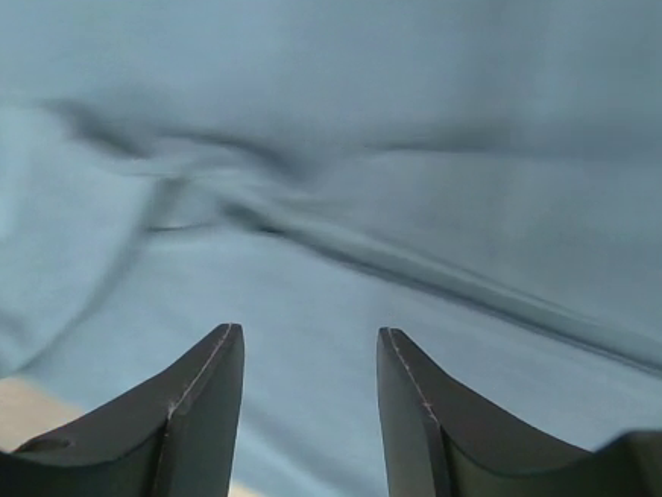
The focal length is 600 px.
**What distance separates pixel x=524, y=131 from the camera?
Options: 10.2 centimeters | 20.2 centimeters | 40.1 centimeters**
20.2 centimeters

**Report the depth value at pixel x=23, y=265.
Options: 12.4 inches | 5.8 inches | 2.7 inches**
12.4 inches

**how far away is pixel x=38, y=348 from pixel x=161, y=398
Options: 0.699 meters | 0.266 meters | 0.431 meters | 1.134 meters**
0.266 meters

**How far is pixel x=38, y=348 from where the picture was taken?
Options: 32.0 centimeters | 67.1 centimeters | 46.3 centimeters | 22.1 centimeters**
32.0 centimeters

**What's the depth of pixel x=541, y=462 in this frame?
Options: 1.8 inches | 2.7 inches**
2.7 inches

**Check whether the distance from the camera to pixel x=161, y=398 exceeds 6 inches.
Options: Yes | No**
No

